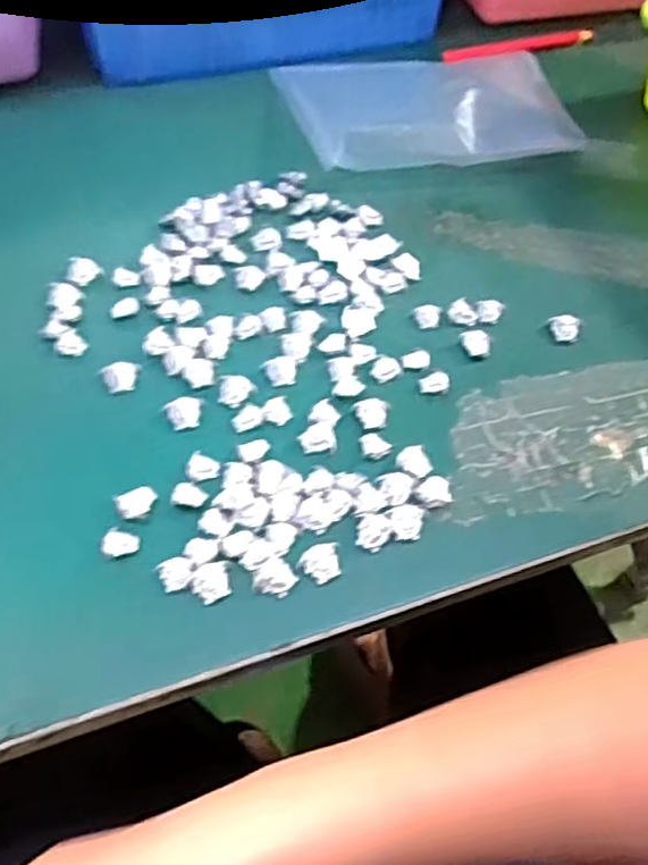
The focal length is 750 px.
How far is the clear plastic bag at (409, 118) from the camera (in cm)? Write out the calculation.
Endpoints: (295, 120), (563, 104)
Physical size ≈ 19.4 cm
Size in pixels = √((563 − 295)² + (120 − 104)²) = 268 px
Depth = focal length × physical size ÷ size in pixels = 750 × 19.4 ÷ 268 = 54.3 cm
